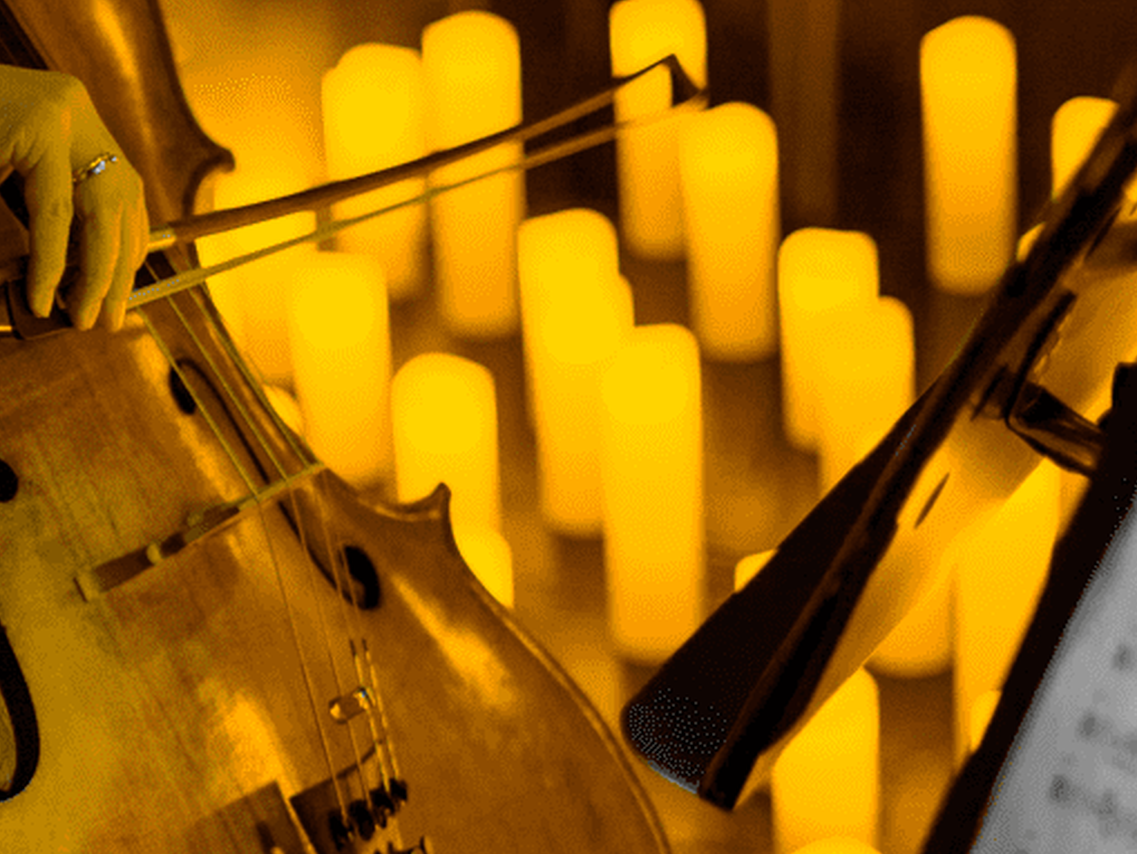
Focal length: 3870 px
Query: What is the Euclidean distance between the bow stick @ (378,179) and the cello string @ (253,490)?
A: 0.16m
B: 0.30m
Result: A
